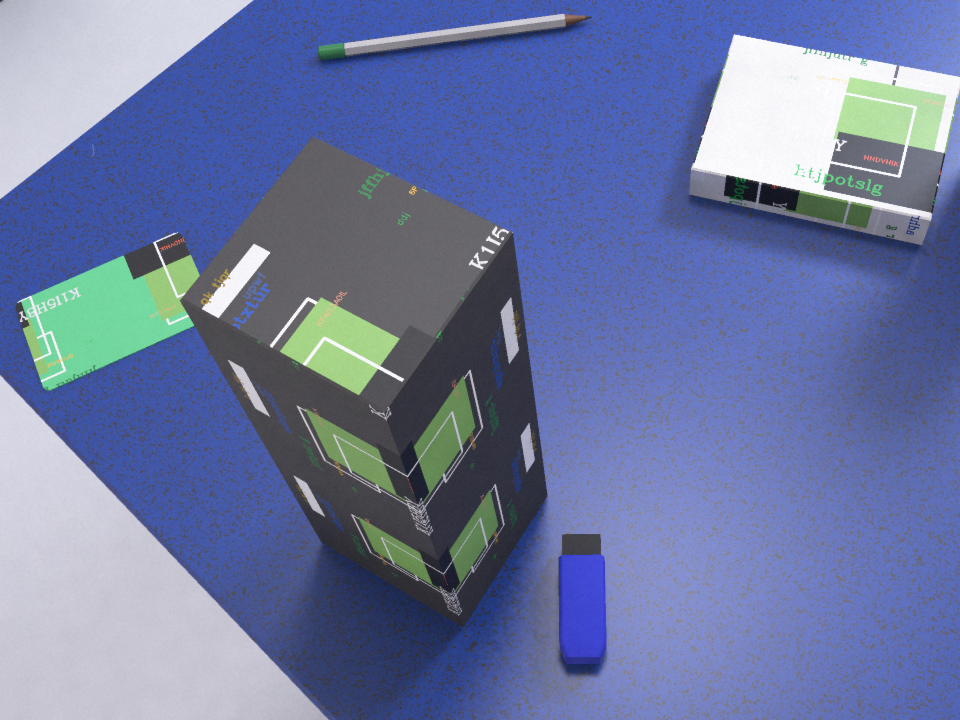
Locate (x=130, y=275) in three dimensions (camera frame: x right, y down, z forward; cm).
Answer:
(-16.8, -4.1, 63.6)

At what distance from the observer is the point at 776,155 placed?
1.993ft

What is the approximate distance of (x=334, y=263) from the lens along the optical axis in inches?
15.03

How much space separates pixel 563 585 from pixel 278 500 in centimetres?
13.3

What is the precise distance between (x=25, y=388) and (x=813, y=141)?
0.38m

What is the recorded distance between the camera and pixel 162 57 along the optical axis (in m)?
1.76

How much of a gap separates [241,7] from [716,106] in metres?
1.30

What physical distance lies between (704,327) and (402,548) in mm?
190

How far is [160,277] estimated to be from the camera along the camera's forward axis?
2.078ft

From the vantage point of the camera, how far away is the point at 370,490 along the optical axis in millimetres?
439

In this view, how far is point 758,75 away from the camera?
0.63 meters

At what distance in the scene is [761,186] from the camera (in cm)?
60.3

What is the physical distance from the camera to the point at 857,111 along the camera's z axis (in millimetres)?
615

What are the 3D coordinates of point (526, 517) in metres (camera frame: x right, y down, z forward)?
(0.019, 0.065, 0.548)

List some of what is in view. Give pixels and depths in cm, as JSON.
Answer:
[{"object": "pencil", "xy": [448, 36], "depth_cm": 68.0}, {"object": "plug", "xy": [582, 599], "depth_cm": 52.6}]

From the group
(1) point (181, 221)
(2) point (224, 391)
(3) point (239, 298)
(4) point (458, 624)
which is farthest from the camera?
(1) point (181, 221)

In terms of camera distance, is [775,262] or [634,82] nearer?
[775,262]

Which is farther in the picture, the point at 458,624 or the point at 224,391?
the point at 224,391
